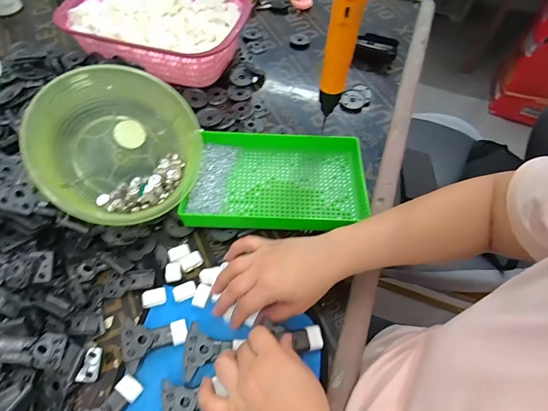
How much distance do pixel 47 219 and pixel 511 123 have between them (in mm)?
1809

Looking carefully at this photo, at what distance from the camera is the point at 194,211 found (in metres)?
0.45

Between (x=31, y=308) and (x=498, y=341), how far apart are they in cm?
43.3

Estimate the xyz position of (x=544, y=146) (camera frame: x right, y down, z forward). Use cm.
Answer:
(54.2, -11.8, 68.2)

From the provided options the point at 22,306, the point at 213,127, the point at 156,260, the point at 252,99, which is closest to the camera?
the point at 22,306

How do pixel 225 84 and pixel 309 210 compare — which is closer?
pixel 309 210

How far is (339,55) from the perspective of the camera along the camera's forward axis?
402 millimetres

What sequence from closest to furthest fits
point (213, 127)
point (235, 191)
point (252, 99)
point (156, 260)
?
point (156, 260) < point (235, 191) < point (213, 127) < point (252, 99)

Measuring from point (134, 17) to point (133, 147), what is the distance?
274 millimetres

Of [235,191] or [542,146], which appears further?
[542,146]

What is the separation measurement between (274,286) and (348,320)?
0.12 m

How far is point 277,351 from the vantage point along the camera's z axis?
30.5 cm

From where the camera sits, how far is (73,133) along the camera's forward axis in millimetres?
452

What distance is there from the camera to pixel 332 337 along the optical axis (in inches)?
15.56

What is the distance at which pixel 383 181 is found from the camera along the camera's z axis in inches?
19.97

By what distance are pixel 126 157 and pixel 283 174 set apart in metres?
0.22

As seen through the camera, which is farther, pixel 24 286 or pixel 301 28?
pixel 301 28

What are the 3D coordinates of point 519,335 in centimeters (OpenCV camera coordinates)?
(15.7, 8.4, 21.8)

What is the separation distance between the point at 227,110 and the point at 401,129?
0.30 meters

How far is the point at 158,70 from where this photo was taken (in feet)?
1.88

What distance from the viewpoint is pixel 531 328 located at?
0.22 m

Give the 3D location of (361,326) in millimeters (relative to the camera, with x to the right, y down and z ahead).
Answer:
(101, 140, 396)

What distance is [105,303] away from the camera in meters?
0.41
